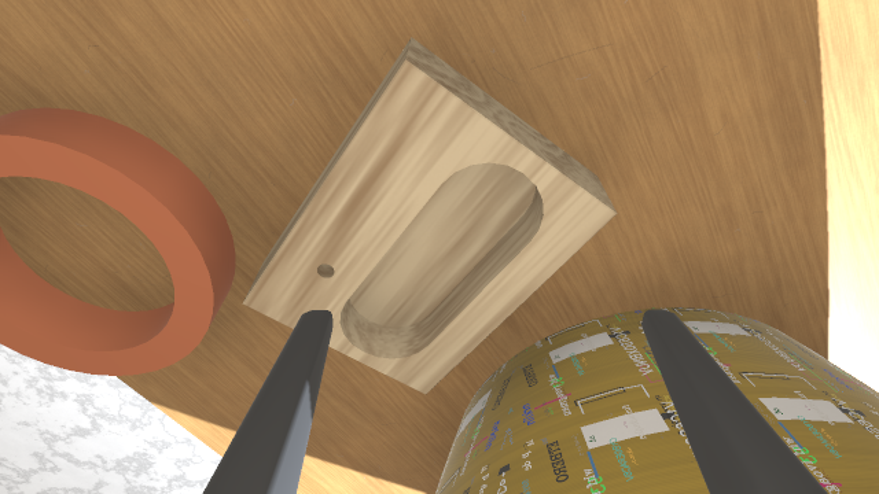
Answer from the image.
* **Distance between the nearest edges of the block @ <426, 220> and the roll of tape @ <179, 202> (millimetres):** 11
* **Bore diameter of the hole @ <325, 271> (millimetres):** 6
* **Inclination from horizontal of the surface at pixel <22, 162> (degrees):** 0
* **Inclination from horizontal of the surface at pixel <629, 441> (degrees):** 76
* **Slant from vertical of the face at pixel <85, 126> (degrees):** 0
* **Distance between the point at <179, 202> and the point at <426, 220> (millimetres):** 84
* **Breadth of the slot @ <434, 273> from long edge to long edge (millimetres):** 36
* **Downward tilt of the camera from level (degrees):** 56
